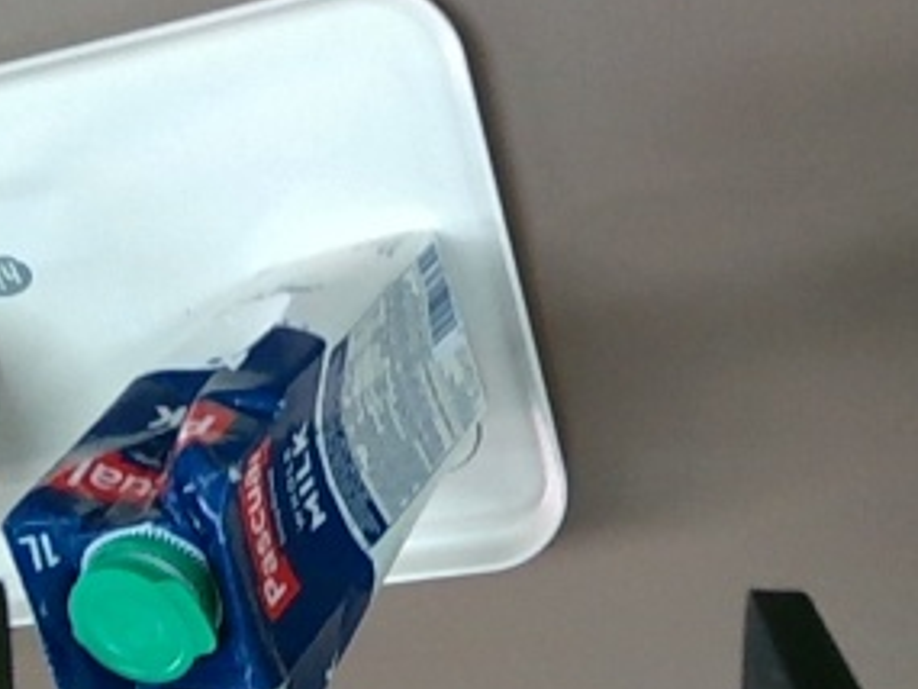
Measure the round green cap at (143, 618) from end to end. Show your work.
Physical size ~ 3.2 cm
Edge pixels: (143, 536), (143, 680)
Size in pixels = 680 - 536 = 144 px
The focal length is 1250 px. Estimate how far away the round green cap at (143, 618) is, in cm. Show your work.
Depth = focal length * physical size / size in pixels = 1250 * 3.2 / 144 = 27.8 cm
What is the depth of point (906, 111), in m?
0.403
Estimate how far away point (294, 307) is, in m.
0.351
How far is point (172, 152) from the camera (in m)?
0.452
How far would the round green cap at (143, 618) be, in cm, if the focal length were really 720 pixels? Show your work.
Depth = focal length * physical size / size in pixels = 720 * 3.2 / 144 = 16.0 cm
